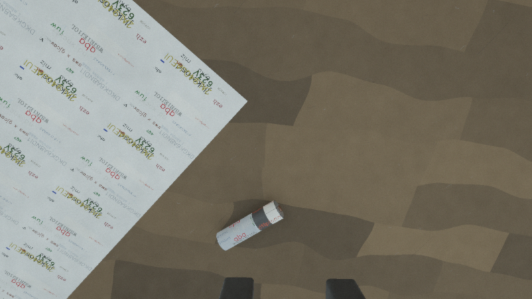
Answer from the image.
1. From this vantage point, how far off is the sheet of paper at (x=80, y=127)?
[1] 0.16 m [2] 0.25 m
2
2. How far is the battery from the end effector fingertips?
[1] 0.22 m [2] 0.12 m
2
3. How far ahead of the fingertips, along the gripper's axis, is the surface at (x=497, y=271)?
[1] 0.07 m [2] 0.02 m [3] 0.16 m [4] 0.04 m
3
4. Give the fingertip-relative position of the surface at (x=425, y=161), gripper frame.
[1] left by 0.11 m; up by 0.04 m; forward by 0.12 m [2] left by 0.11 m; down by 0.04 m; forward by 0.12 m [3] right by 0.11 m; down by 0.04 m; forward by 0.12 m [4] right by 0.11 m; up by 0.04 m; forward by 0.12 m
4
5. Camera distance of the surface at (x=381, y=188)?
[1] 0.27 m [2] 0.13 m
1
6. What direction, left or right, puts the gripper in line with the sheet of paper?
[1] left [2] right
1
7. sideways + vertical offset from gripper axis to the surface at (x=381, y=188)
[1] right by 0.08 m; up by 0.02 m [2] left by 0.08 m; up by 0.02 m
1
